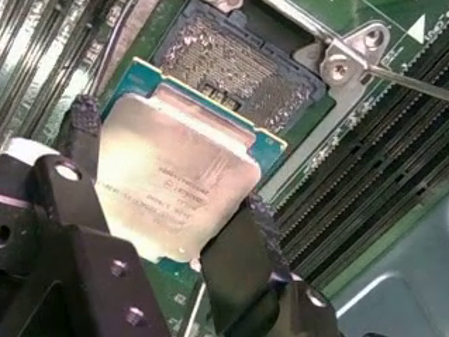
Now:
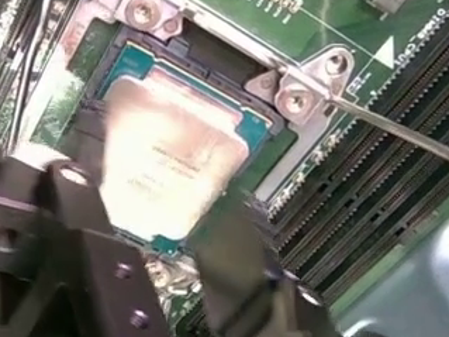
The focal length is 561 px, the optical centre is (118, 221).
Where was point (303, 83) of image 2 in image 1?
[345, 54]
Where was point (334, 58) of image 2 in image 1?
[372, 33]
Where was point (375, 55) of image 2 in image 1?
[408, 31]
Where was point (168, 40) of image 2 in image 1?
[229, 12]
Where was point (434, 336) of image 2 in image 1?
out of view
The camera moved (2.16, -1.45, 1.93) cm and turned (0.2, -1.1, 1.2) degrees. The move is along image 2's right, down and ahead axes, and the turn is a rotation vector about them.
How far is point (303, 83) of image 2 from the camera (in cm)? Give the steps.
In image 1: (345, 54)
Lens distortion: small
Without the rotation = (345, 54) rotated by (-0.2, 1.1, -1.2) degrees = (354, 50)
Disparity in x = 354 − 303 = 51 px
Pixels from centre = 354 − 118 = 236 px
Depth = (focal length × move right − pixels from centre × move ahead) ÷ disparity = (561 × 2.16 − 236 × 1.93) ÷ 51 = (1211.76 − 455.48) ÷ 51 = 756.28 ÷ 51 = 14.8 cm
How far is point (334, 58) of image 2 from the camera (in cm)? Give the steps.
In image 1: (372, 33)
Lens distortion: small
Without the rotation = (372, 33) rotated by (-0.2, 1.1, -1.2) degrees = (381, 28)
Disparity in x = 381 − 334 = 47 px
Pixels from centre = 381 − 118 = 263 px
Depth = (focal length × move right − pixels from centre × move ahead) ÷ disparity = (561 × 2.16 − 263 × 1.93) ÷ 47 = (1211.76 − 507.59) ÷ 47 = 704.17 ÷ 47 = 15.0 cm
